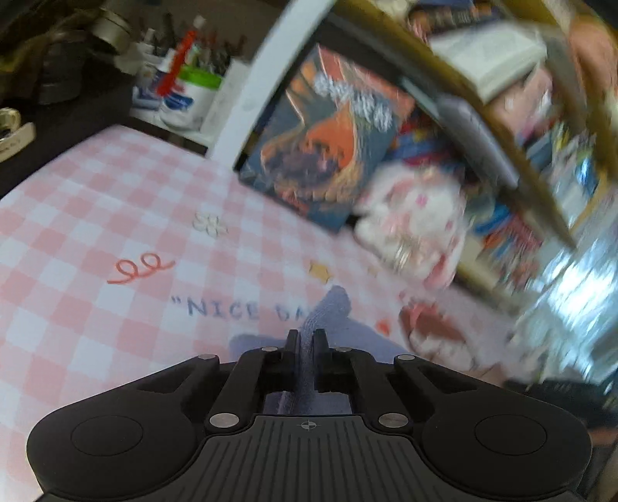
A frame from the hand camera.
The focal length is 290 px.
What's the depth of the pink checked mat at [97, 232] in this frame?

Around 19.7 centimetres.

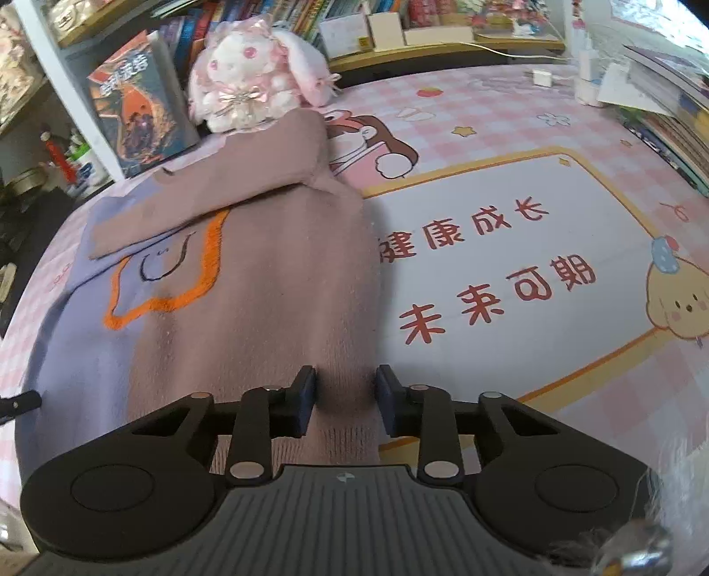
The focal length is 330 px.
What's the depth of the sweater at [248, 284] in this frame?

Around 22.5 centimetres.

